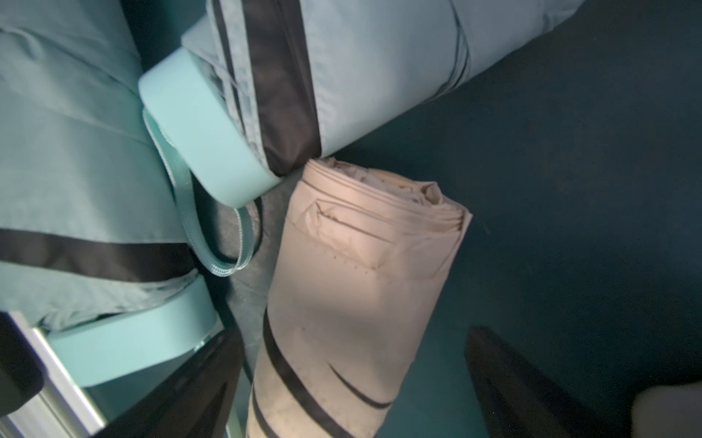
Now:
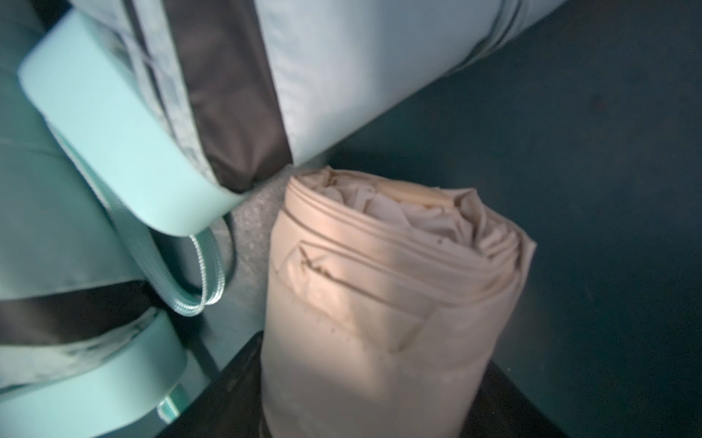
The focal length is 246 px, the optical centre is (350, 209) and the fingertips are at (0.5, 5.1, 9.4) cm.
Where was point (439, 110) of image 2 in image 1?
[418, 128]
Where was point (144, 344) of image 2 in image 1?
[191, 294]
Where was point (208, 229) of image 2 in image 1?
[243, 208]
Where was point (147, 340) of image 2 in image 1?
[193, 292]
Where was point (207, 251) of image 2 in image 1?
[244, 223]
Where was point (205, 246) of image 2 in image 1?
[243, 219]
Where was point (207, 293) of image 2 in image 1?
[239, 259]
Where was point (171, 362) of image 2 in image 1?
[207, 314]
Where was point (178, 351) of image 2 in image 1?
[211, 308]
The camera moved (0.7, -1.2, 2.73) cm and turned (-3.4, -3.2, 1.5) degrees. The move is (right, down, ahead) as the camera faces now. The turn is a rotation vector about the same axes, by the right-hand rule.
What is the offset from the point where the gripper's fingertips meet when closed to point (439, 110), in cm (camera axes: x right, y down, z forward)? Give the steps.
In image 1: (418, 128)
Lens distortion: small
Corrected for the turn = (418, 128) rotated by (3.4, 3.2, -1.5) degrees = (432, 108)
Disparity in x = 432 - 439 = -7 px, too small to triangulate
Estimated depth ≈ 8.0 cm
Right of the camera ≈ 2.9 cm
Down from the camera ≈ -3.0 cm
From the fingertips = (right, down, depth) - fingertips = (2.9, -3.0, 8.0) - (0.5, 5.1, 9.4) = (2.4, -8.1, -1.4) cm
Between the fingers? no
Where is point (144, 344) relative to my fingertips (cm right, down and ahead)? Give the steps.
In image 1: (191, 294)
Lens distortion: small
Corrected for the turn = (191, 294) rotated by (3.4, 3.2, -1.5) degrees = (214, 279)
Disparity in x = 214 - 144 = 70 px
Pixels from centre = 214 - 350 = -136 px
Depth = (focal length × move right - pixels from centre × move ahead) / disparity = (246 × 0.7 - (-136) × 2.73) / 70 = (172.2 - (-371.28)) / 70 = 543.48 / 70 = 7.8 cm
Right of the camera ≈ -6.5 cm
Down from the camera ≈ 4.0 cm
From the fingertips = (right, down, depth) - fingertips = (-6.5, 4.0, 7.8) - (0.5, 5.1, 9.4) = (-7.0, -1.1, -1.6) cm
Between the fingers? no
